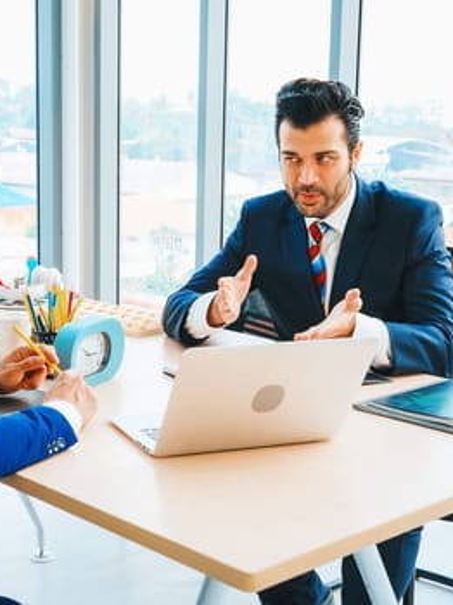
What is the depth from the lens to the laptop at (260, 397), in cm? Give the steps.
Opposite edges: (113, 419), (356, 395)
Actual span across the view ~ 34.9 cm
Apparent span = sqrt((356 - 113)**2 + (419 - 395)**2) = 244 px
Focal length ~ 1060 px
Depth = focal length * actual span / apparent span = 1060 * 34.9 / 244 = 151.6 cm
